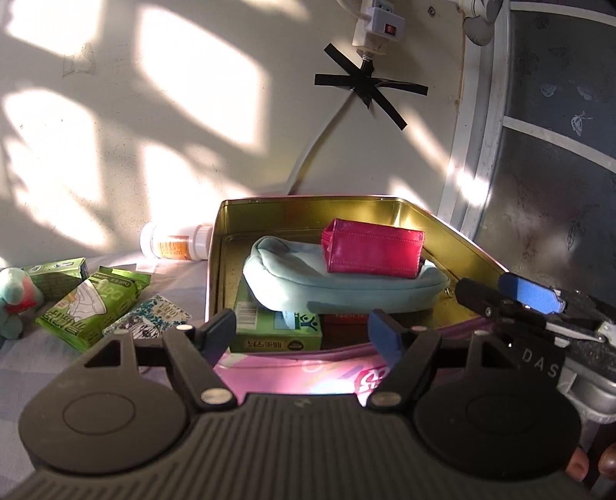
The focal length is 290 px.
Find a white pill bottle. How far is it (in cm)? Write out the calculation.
Pixel: (161, 240)
Endpoints: (174, 259), (176, 225)
Span in the image = √((176 − 174)² + (259 − 225)²) = 34 px
Real span ≈ 4.5 cm
Distance from the camera = focal length × real span ÷ span in the image = 290 × 4.5 ÷ 34 = 38.4 cm
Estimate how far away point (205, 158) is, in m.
0.381
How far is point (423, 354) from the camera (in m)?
0.080
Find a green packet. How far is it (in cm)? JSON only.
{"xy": [80, 318], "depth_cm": 21.5}
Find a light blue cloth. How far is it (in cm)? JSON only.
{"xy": [287, 276], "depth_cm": 23.1}
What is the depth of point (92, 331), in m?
0.215
